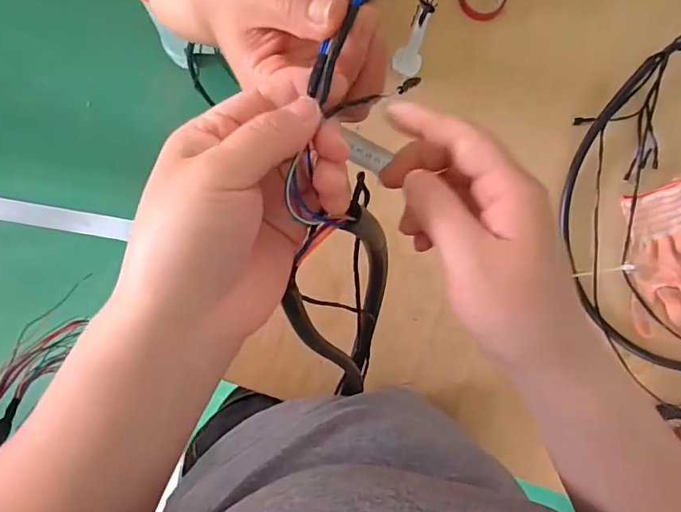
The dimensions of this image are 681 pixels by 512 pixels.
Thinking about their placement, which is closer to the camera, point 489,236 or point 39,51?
point 489,236

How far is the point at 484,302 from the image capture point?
184mm

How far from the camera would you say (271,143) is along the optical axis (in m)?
0.186

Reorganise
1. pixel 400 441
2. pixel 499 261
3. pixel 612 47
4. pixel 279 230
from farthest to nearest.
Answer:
pixel 612 47 → pixel 400 441 → pixel 279 230 → pixel 499 261

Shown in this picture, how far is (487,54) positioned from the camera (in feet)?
1.626

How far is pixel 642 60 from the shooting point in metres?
0.463

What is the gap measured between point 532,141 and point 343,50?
1.151ft

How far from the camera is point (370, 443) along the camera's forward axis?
0.324 metres

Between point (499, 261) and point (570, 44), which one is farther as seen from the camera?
point (570, 44)

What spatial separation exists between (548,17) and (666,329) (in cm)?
36.5

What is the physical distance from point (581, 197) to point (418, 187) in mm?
349

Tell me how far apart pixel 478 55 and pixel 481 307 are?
401 millimetres

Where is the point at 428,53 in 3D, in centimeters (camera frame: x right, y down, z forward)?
(9.5, -21.5, 50.0)

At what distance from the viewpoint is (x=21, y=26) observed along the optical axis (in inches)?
48.98

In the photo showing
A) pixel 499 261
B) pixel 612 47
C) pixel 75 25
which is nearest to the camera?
pixel 499 261

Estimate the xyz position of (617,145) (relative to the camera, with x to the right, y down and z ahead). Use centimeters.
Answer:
(29.7, -11.8, 48.1)

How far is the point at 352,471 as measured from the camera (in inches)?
8.63

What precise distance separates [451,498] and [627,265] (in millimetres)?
386

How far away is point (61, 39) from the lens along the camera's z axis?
1269mm

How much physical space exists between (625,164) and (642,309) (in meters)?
0.159

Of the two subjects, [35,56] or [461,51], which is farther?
[35,56]

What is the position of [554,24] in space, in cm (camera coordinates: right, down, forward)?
(22.7, -24.5, 48.3)

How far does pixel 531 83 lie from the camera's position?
49.0cm
